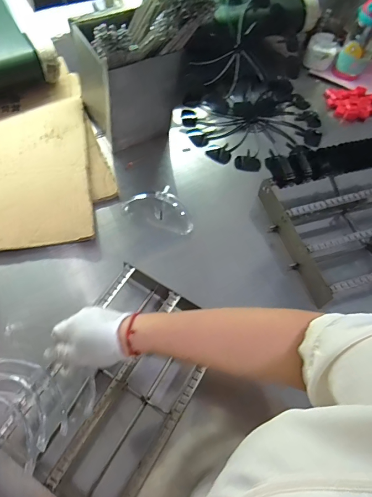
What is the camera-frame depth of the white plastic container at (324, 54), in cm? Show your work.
Edges: (330, 33), (312, 70)
Real size across the line of sight ≈ 10.9 cm
Apparent size = sqrt((330 - 312)^2 + (70 - 33)^2) = 41 px
Focal length ≈ 350 px
Distance from the camera = focal length * real size / apparent size = 350 * 10.9 / 41 = 93.0 cm
